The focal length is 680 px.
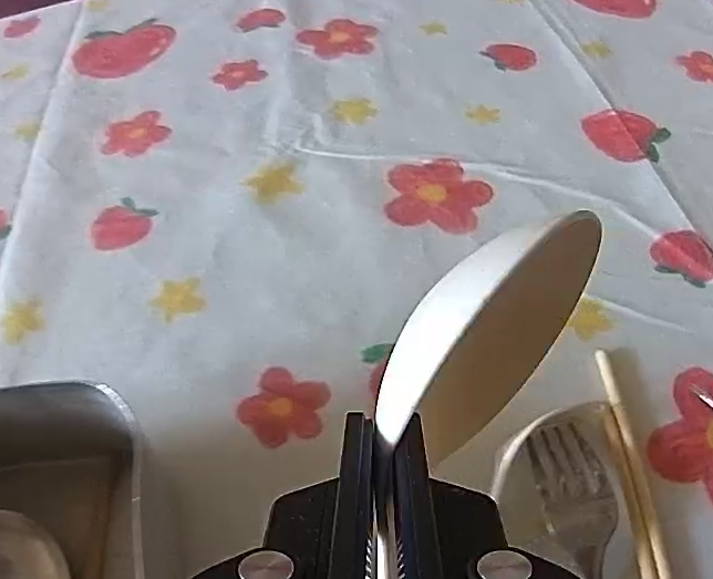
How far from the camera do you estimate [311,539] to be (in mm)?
89

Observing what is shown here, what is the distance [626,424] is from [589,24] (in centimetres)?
32.3

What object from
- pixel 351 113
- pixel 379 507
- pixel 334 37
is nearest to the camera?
pixel 379 507

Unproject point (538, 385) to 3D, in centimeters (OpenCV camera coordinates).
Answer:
(7.3, 3.9, 26.6)

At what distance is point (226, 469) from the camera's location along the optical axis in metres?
0.251

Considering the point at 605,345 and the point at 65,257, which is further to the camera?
the point at 65,257

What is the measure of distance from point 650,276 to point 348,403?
15.3 cm

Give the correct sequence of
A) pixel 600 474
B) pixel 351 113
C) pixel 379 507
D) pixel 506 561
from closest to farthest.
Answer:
pixel 506 561
pixel 379 507
pixel 600 474
pixel 351 113

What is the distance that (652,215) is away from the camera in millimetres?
324

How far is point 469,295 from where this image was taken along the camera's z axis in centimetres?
11.2

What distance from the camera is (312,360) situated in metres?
0.281

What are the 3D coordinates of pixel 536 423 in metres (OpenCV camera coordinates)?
(0.067, 0.050, 0.245)

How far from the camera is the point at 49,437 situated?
0.235 metres

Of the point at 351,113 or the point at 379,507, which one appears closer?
the point at 379,507

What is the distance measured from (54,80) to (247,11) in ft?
0.503

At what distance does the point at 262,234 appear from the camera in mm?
328

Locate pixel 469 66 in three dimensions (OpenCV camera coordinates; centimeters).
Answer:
(7.2, -14.2, 41.4)

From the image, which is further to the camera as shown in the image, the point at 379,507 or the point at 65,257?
the point at 65,257

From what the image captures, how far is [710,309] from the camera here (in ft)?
0.932

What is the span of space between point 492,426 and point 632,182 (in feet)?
0.554

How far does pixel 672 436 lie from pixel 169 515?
0.193m

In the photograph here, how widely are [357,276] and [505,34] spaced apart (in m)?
0.237

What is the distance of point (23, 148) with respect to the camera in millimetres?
389
